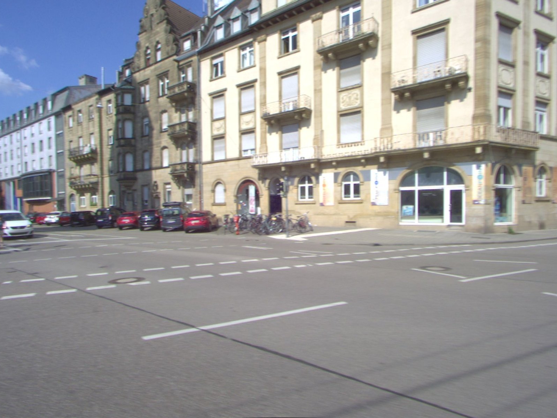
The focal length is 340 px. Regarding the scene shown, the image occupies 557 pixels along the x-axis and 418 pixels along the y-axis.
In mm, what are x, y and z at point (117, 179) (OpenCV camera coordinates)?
(-18527, -3311, 39569)

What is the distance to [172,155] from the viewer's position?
35024 mm

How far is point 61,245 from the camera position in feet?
54.0

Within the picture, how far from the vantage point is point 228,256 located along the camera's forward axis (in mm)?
11454

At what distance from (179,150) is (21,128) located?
4702cm

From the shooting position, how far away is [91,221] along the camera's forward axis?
118ft

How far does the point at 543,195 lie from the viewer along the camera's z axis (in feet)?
70.9

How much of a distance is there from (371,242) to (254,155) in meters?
15.0

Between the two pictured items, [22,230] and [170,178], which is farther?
[170,178]

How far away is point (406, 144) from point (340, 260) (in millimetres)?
12365

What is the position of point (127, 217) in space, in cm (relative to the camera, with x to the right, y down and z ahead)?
(-1281, 73, 2899)

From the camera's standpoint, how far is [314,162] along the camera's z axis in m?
23.8

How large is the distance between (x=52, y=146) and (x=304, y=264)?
5902cm

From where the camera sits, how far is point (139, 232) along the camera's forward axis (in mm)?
25317

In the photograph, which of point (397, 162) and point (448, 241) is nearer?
point (448, 241)

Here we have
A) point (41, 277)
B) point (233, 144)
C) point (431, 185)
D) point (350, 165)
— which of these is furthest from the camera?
point (233, 144)

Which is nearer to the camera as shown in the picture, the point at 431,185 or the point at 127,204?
the point at 431,185

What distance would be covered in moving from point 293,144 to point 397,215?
9.45 m

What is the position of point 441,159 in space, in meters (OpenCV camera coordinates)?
(9.33, -2.70, 19.55)

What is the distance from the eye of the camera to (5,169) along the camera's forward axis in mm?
68997

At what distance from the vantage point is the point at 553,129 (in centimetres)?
2159

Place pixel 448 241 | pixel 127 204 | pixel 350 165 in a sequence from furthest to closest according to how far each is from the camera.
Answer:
pixel 127 204 > pixel 350 165 > pixel 448 241

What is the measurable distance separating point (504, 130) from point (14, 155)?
78527mm
